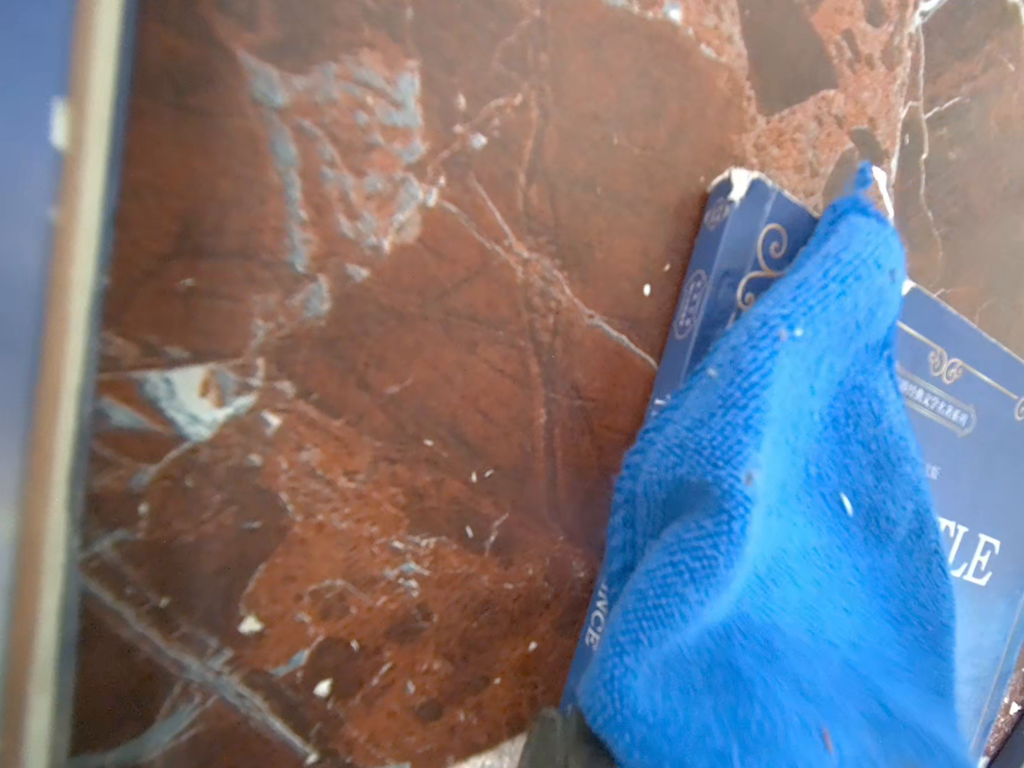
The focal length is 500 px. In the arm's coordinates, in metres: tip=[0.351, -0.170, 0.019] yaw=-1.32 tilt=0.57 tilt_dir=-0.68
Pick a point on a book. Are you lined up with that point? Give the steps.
Book: at (1004, 465)
Spot straight below the gripper: (547, 702)
Gap right in the image ≈ 0.144 m
Gap up in the image ≈ 0.035 m
Image right, in the arm's axes = (cos(yaw), sin(yaw)) = (cos(-1.32), sin(-1.32)) = (0.248, -0.969)
Image up, in the arm's axes = (-sin(yaw), cos(yaw)) = (0.969, 0.248)
Move = gap right × image right + gap up × image up = 0.144 × (0.248, -0.969) + 0.035 × (0.969, 0.248) = (0.070, -0.131) m
Target = tip + move = (0.351, -0.170) + (0.070, -0.131) = (0.421, -0.301) m
Distance to move = √(0.070² + (-0.131)²) = 0.149 m
Lined up (within 0.02 m)? 0.149 ≥ 0.02, so no
